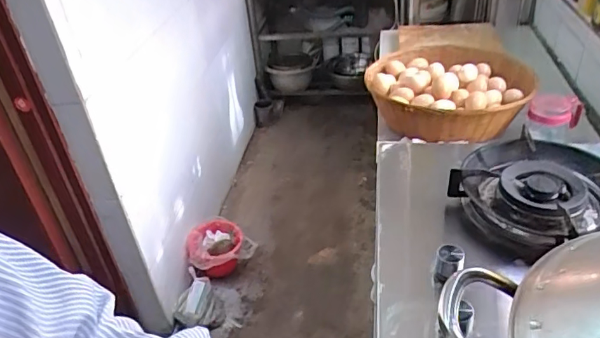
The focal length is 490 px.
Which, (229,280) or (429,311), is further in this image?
(229,280)

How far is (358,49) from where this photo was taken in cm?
221.3

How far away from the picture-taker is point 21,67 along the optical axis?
1122 millimetres

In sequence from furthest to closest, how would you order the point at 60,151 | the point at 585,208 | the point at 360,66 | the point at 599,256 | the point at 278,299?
the point at 360,66
the point at 278,299
the point at 60,151
the point at 585,208
the point at 599,256

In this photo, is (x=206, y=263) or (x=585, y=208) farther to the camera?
(x=206, y=263)

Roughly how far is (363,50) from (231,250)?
1.084 meters

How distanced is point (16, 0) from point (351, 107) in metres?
1.696

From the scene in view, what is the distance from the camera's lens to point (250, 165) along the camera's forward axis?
7.498 ft

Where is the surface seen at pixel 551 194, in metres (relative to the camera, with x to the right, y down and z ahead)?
(0.362, 0.037, 0.704)

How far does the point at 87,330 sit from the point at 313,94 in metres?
2.177

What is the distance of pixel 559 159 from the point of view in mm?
780

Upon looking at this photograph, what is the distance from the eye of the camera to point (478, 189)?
75.6cm

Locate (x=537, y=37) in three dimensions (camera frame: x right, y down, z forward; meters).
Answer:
(0.678, -0.377, 1.400)

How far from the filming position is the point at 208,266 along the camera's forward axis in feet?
5.562

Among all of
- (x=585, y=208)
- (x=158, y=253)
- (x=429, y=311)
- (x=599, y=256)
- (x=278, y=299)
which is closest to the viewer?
(x=599, y=256)

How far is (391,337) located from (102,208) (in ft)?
3.214

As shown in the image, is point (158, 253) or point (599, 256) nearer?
point (599, 256)

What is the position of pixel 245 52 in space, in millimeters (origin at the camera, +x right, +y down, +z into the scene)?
(-263, -558, 2345)

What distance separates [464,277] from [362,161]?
1.796 m

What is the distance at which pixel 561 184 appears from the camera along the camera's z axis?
0.736m

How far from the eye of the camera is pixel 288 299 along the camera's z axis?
1.759m

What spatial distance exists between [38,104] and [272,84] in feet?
4.793

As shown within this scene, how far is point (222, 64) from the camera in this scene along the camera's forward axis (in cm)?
230.5
